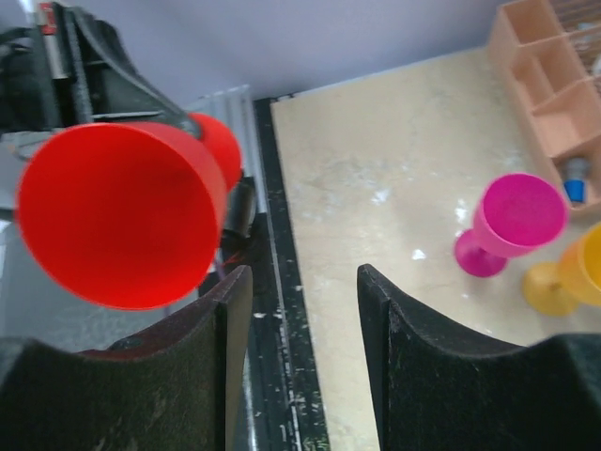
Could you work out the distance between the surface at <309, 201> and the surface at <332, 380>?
275 mm
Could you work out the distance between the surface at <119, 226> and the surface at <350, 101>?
546 mm
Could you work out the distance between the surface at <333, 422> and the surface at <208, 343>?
483 mm
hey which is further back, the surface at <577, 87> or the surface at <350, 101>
the surface at <350, 101>
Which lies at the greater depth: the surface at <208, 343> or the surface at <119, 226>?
the surface at <119, 226>
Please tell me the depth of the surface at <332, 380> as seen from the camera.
516 mm
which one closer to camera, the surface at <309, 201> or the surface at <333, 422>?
the surface at <333, 422>
